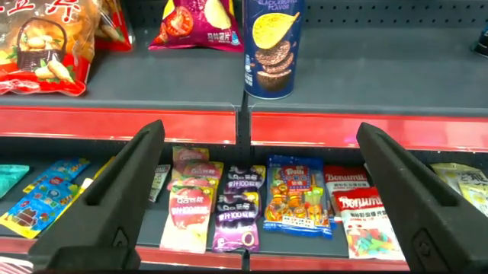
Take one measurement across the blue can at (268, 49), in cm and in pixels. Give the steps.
Actual size ~ 5.9 cm
Endpoints: (245, 49), (297, 49)
Size in pixels = 297 - 245 = 52 px
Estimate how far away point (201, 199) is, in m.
0.638
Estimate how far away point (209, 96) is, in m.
0.311
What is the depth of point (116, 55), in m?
0.424
